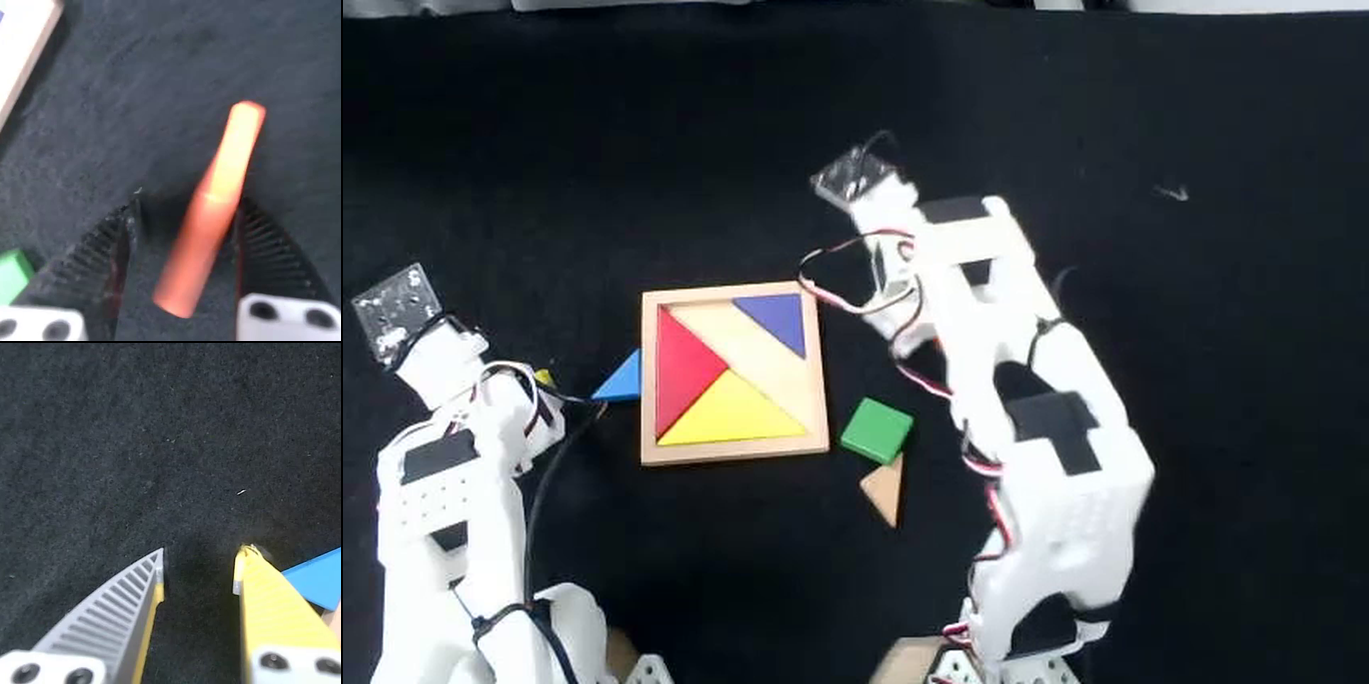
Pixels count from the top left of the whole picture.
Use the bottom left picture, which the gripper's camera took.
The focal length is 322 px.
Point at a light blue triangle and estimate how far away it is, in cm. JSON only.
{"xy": [321, 574], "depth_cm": 15.0}
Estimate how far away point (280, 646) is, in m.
0.08
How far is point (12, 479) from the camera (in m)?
0.14
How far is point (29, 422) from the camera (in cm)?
14.4
